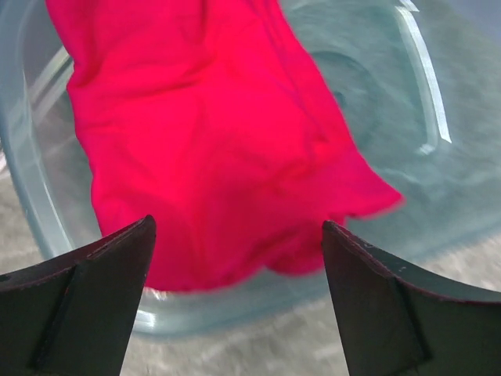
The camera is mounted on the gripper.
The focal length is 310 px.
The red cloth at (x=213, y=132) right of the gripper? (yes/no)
No
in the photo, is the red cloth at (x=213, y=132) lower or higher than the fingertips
The red cloth at (x=213, y=132) is higher in the photo.
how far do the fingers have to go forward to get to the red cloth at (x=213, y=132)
About 9.0 cm, forward only.
